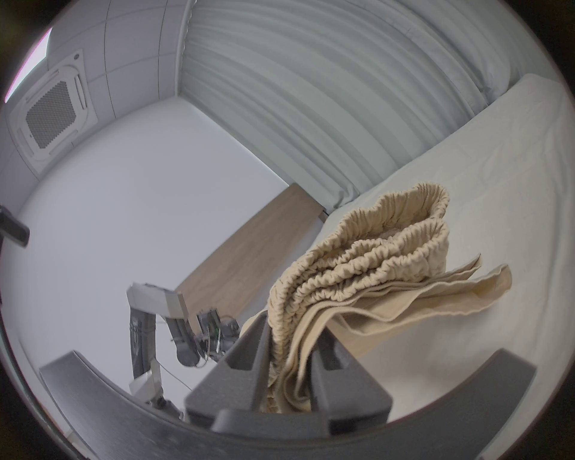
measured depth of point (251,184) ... 54 in
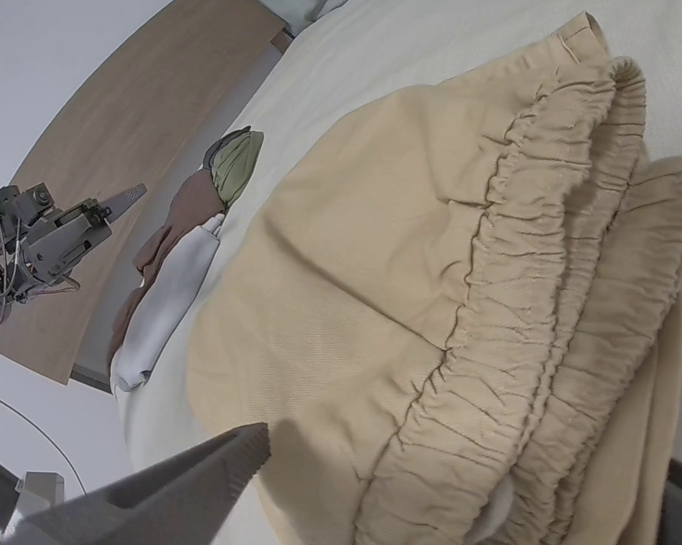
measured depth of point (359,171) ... 6 in
